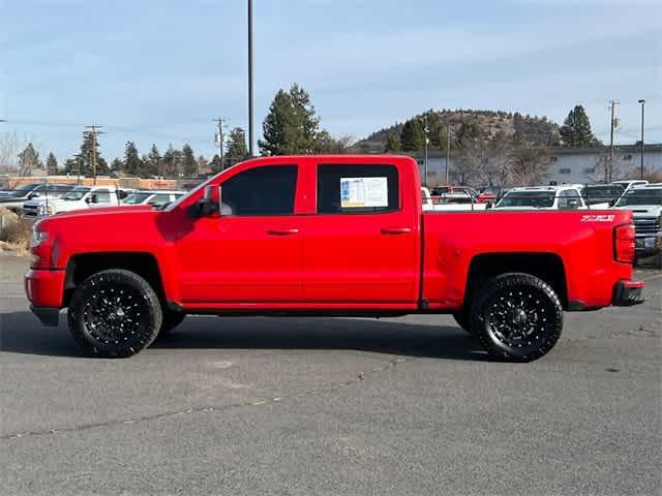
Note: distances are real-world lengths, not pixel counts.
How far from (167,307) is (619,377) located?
4.38 meters

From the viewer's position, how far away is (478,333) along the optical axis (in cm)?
707

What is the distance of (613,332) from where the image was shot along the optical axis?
8781 millimetres

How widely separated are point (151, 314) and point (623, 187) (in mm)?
30716

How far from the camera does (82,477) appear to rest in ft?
14.0

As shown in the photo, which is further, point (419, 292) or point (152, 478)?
point (419, 292)

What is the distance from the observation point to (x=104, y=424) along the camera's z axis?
5246 millimetres

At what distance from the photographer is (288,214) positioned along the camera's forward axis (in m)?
7.16

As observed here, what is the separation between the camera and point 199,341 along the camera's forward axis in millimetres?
8242

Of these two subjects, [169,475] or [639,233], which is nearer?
[169,475]

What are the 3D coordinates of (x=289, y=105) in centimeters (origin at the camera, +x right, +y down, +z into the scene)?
(-366, -1243, 6562)

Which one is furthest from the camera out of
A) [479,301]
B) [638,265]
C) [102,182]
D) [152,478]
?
[102,182]

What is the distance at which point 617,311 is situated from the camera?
10336 mm

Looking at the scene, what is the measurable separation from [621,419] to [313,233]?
3.12 m

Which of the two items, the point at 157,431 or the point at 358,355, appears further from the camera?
the point at 358,355

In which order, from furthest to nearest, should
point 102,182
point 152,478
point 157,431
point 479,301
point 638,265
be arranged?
point 102,182
point 638,265
point 479,301
point 157,431
point 152,478

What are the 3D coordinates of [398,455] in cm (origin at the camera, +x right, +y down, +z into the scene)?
(42, 128, 462)

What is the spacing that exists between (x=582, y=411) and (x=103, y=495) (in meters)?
3.45

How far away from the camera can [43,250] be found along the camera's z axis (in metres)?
7.28

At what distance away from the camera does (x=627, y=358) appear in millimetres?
7406

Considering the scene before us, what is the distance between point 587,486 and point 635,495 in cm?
25

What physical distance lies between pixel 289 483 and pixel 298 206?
345 centimetres

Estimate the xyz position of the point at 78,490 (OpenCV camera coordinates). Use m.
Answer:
(-1.38, 1.32, 4.09)
